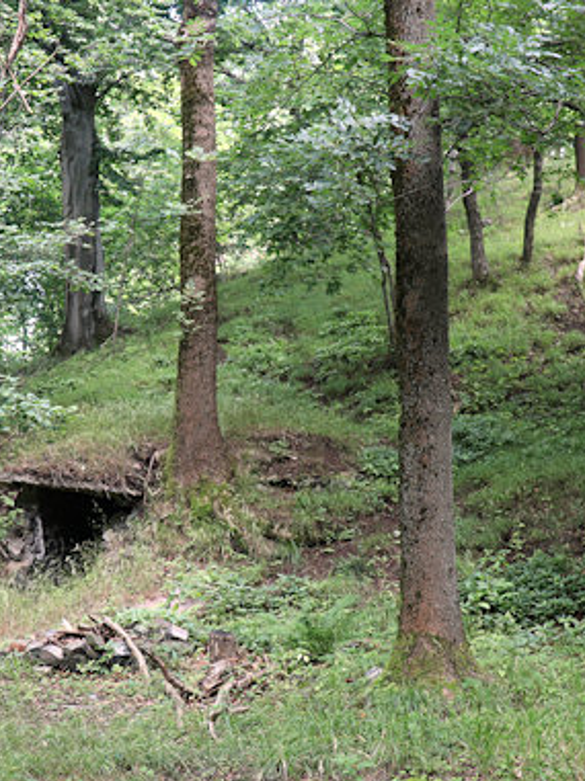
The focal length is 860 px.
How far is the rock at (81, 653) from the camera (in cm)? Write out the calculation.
Endpoints: (63, 654), (101, 654)
True span ≈ 30.8 cm
Apparent span = 101 - 63 = 38 px
Distance from the camera = focal length · true span / apparent span = 860 · 30.8 / 38 = 697.1 cm
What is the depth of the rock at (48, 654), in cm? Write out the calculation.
Endpoints: (27, 650), (64, 658)
True span ≈ 30.5 cm
Apparent span = √((64 - 27)² + (658 - 650)²) = 38 px
Distance from the camera = focal length · true span / apparent span = 860 · 30.5 / 38 = 690.3 cm
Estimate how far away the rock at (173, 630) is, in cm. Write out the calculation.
Endpoints: (155, 630), (189, 633)
True span ≈ 29.5 cm
Apparent span = √((189 - 155)² + (633 - 630)²) = 34 px
Distance from the camera = focal length · true span / apparent span = 860 · 29.5 / 34 = 746.2 cm
